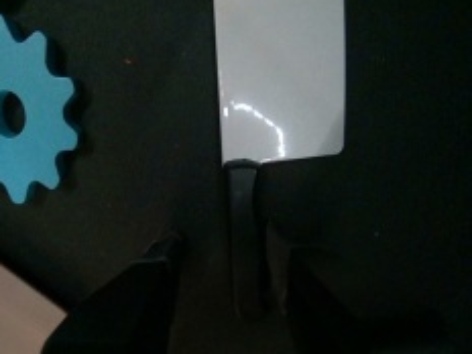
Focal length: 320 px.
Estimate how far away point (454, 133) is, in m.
0.145
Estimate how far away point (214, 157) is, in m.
0.140
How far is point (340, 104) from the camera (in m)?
0.139
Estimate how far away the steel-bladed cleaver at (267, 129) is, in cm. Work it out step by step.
True size ≈ 5.3 cm
Opposite edges: (222, 131), (341, 126)
Size in the image = √((341 − 222)² + (131 − 126)²) = 119 px
Distance from the camera = focal length × true size ÷ size in the image = 320 × 5.3 ÷ 119 = 14.3 cm
